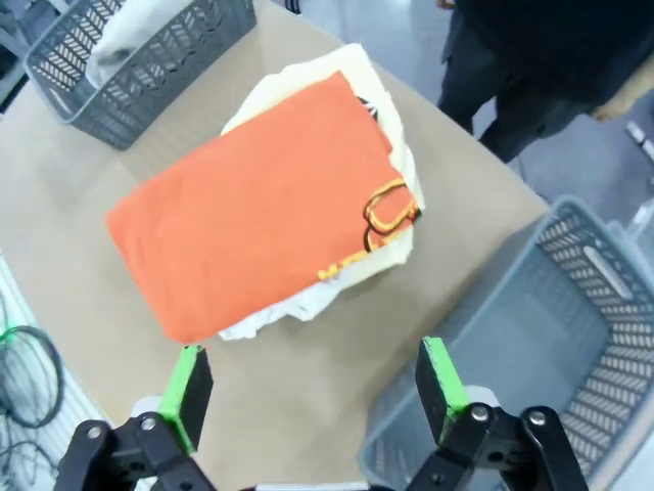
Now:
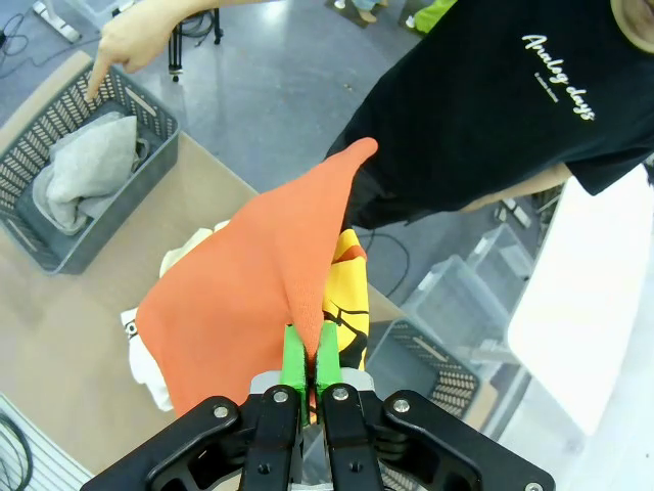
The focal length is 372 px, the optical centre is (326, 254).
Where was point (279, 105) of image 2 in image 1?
[412, 47]
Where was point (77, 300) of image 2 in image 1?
[117, 179]
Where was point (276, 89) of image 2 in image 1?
[408, 31]
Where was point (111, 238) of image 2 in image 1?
[168, 107]
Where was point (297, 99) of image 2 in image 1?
[432, 41]
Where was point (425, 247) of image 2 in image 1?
hidden
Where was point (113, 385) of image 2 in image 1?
hidden
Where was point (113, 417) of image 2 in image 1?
[132, 332]
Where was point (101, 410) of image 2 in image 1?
[120, 320]
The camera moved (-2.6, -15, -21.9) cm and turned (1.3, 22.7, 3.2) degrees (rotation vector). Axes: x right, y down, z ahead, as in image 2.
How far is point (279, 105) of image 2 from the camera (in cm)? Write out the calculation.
Match in image 1: (412, 47)
Lens distortion: too large to triangulate
Estimated depth ~ 162.9 cm
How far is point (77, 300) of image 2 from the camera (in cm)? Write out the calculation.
Match in image 1: (117, 179)
Lens distortion: too large to triangulate
Estimated depth ~ 52.3 cm
